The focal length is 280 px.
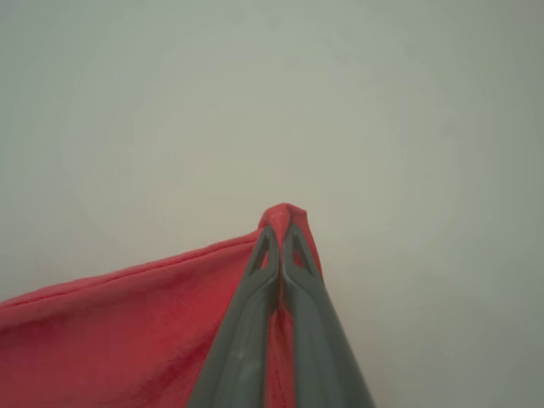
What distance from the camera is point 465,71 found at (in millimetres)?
297

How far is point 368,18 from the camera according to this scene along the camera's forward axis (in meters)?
0.328

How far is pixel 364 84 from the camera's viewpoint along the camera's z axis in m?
0.330

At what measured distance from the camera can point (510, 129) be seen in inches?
11.43

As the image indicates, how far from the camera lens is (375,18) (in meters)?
0.326

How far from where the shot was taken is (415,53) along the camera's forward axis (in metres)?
0.311

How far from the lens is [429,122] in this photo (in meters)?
0.313

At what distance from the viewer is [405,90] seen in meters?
0.318

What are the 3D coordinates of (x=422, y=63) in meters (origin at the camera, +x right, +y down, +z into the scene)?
(0.168, -0.157, 0.309)

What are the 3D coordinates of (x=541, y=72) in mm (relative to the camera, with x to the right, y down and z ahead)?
(291, -144, 281)

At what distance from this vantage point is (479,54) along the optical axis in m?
0.293

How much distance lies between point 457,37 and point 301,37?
0.597 ft

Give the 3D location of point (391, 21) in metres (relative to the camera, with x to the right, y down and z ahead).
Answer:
(0.137, -0.208, 0.321)
